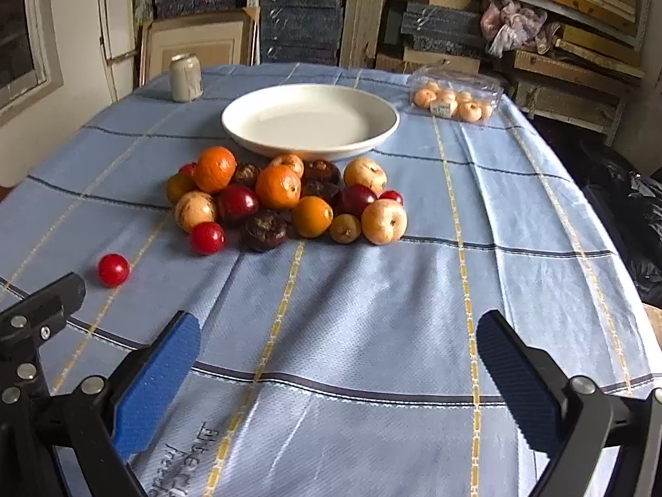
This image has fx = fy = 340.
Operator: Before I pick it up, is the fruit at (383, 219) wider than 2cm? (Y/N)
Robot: Y
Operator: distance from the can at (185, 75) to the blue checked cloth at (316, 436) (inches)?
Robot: 24.7in
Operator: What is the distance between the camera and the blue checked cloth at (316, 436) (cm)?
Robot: 18.1cm
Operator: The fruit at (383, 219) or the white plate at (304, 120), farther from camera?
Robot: The white plate
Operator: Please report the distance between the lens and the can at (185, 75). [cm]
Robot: 56.0cm
